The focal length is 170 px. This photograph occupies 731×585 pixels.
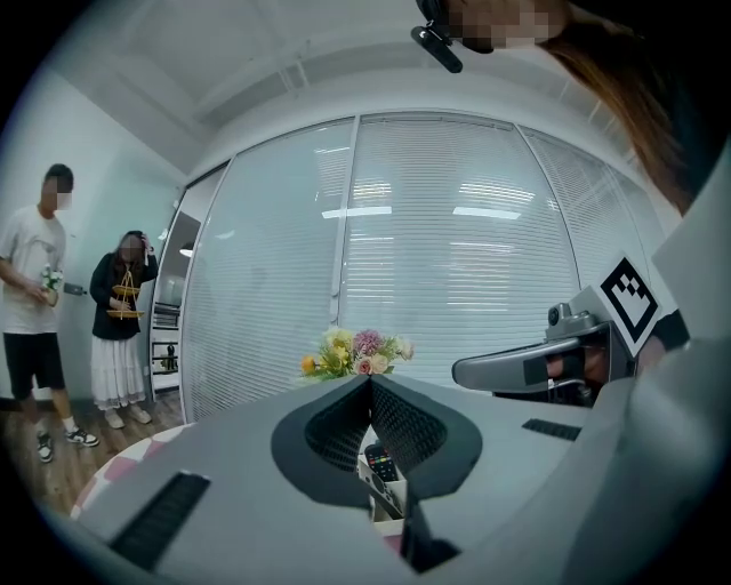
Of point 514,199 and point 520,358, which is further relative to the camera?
point 514,199

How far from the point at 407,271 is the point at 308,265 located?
0.395 m

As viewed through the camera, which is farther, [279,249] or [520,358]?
[279,249]

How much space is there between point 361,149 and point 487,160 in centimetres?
66.2

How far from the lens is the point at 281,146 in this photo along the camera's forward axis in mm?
912

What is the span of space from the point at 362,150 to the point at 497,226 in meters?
0.763

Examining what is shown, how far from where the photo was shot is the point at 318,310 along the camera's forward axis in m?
0.647

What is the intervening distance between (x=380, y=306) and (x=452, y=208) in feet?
1.647

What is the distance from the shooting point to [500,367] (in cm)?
10.0

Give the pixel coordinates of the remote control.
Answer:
(378,464)

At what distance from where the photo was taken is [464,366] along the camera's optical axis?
0.123 m

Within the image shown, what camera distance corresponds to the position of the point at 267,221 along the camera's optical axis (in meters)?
0.781

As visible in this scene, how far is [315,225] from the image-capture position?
72.0 cm

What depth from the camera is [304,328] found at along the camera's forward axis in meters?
0.644

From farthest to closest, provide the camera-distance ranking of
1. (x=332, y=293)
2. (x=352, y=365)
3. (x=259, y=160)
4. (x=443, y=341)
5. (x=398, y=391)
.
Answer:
1. (x=259, y=160)
2. (x=332, y=293)
3. (x=443, y=341)
4. (x=352, y=365)
5. (x=398, y=391)

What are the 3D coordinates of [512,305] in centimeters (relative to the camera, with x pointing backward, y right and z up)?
(-52.5, 53.7, -4.7)

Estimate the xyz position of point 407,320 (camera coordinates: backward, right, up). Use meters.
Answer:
(-0.582, 0.140, -0.096)

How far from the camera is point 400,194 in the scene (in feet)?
2.216
